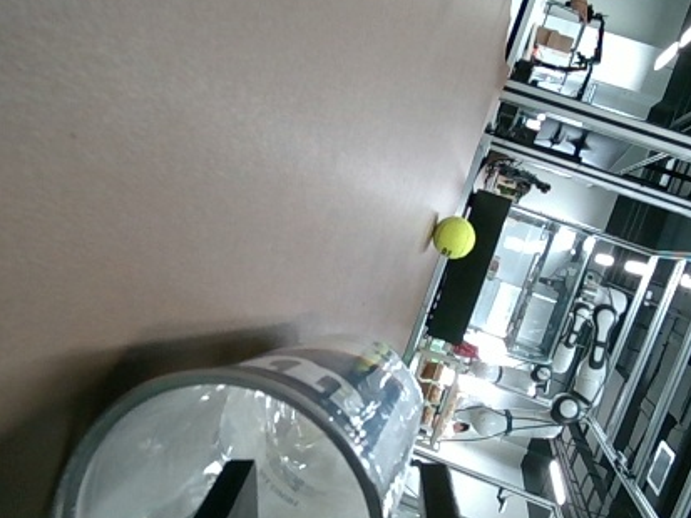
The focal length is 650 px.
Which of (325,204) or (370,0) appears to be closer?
(370,0)

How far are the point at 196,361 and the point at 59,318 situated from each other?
8.3cm

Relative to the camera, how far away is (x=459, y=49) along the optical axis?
1.865 feet

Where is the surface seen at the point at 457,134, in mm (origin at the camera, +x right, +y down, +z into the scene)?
(148, -163, 849)

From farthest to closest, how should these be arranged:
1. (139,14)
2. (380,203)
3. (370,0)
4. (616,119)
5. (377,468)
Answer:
(616,119), (380,203), (370,0), (377,468), (139,14)

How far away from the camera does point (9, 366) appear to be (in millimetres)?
116

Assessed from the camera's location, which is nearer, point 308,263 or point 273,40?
point 273,40

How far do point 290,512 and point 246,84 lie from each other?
12.7cm

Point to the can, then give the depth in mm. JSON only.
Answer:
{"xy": [342, 378], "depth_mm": 186}

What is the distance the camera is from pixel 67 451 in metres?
0.15

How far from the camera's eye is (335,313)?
417 mm

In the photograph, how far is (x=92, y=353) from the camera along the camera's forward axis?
142 millimetres

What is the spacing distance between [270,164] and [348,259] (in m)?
0.19

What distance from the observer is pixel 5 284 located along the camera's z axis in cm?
10.9

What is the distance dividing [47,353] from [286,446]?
109mm

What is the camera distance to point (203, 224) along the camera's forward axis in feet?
0.57

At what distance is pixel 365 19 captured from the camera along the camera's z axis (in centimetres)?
25.8

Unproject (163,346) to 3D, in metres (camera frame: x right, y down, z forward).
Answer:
(-0.049, 0.024, 0.177)
